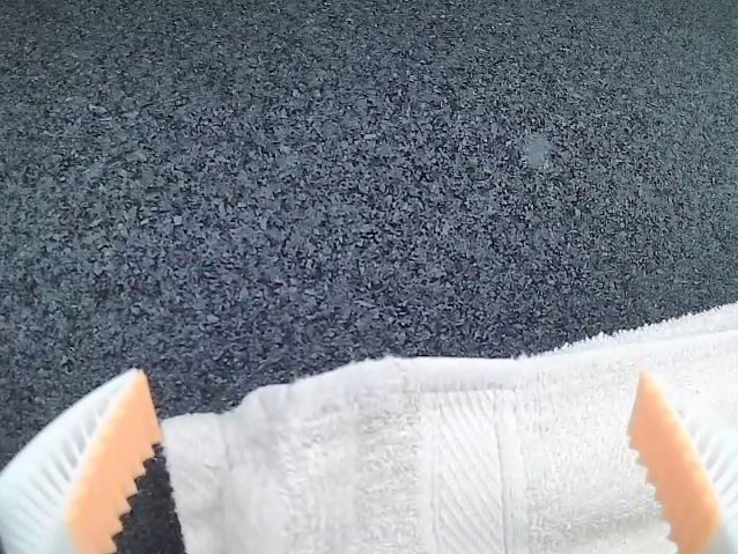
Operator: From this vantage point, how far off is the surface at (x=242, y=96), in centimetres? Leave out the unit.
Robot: 18.7
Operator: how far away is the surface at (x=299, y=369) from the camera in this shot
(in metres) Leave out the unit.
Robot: 0.168
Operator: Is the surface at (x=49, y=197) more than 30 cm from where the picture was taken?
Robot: No
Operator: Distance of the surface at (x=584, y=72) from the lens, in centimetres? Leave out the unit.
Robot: 22.5
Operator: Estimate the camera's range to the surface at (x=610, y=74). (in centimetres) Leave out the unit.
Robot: 22.9
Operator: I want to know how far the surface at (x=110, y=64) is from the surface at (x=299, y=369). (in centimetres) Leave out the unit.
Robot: 11.6
